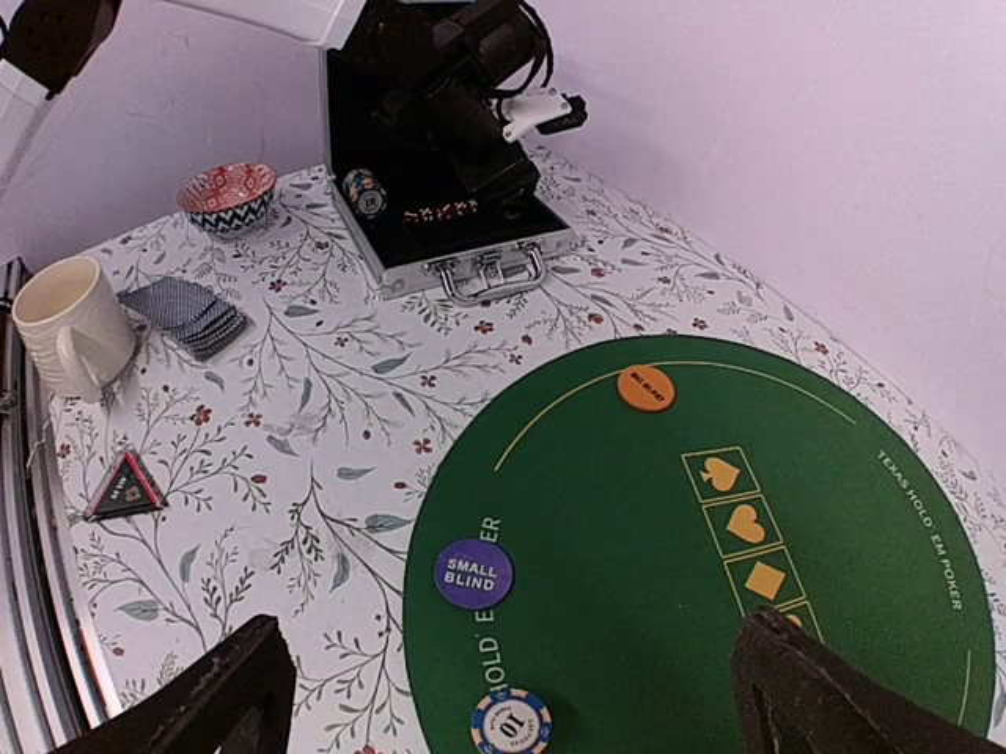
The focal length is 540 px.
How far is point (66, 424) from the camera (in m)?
0.342
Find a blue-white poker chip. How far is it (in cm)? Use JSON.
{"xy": [511, 721], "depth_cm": 22.6}
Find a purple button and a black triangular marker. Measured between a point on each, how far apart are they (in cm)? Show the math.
Purple button: at (473, 566), depth ≈ 31.1 cm
Black triangular marker: at (131, 494), depth ≈ 30.9 cm
Offset in the image plane ≈ 24.8 cm
Depth offset = 31.1 - 30.9 = 0.2 cm
Total distance = √(offset in the image plane² + depth offset²) = √(24.8² + 0.2²) = 24.8 cm
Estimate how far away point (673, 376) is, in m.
0.445
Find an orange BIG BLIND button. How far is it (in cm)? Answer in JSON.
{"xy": [645, 385], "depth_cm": 43.0}
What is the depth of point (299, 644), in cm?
26.8
